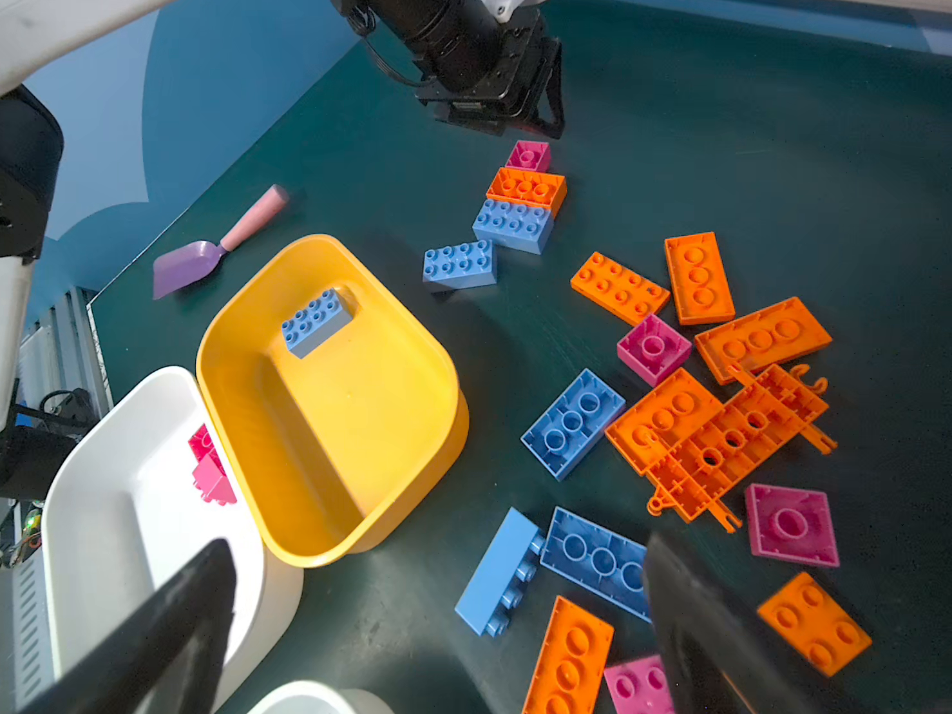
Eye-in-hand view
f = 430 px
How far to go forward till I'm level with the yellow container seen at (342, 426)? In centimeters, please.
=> That'd be 22.7 cm.
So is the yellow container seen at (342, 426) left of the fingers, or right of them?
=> I'm going with left.
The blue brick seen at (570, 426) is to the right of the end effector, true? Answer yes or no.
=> yes
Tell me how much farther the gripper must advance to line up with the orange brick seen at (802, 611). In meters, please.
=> Something like 0.065 m.
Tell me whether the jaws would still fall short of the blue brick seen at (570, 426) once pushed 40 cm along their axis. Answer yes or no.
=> no
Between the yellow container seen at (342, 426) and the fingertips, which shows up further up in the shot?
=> The yellow container seen at (342, 426) is further up in the shot.
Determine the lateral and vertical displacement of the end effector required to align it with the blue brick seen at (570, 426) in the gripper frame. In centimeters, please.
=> Move the gripper 9.8 cm right and 10.8 cm down.
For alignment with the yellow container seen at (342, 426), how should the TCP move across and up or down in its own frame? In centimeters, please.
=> Go 6.9 cm left and 15.9 cm down.
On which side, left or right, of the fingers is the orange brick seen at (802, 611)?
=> The orange brick seen at (802, 611)? right.
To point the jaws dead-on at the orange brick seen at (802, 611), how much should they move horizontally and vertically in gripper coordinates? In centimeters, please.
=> You'd move 18.6 cm right and 13.3 cm down.
